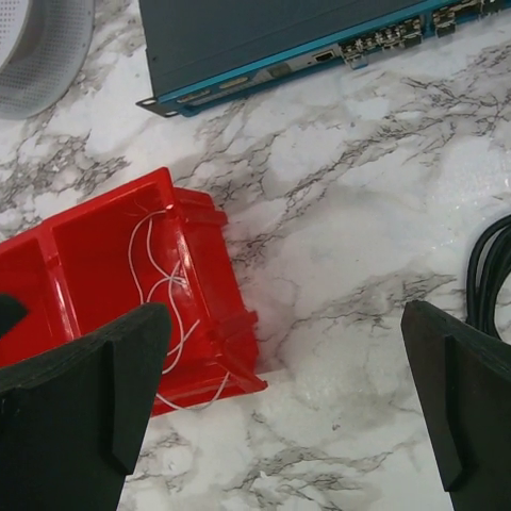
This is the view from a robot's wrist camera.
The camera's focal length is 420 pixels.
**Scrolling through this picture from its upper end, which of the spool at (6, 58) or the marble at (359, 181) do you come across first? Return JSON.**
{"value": "the spool"}

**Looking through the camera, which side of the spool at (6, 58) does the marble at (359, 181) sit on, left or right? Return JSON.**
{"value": "right"}

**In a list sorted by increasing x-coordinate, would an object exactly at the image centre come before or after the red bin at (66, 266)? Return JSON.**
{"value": "after"}

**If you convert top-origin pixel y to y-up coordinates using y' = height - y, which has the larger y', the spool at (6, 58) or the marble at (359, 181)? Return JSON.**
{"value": "the spool"}

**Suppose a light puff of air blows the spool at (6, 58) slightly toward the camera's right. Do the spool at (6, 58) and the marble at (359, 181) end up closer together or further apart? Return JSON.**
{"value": "closer together"}

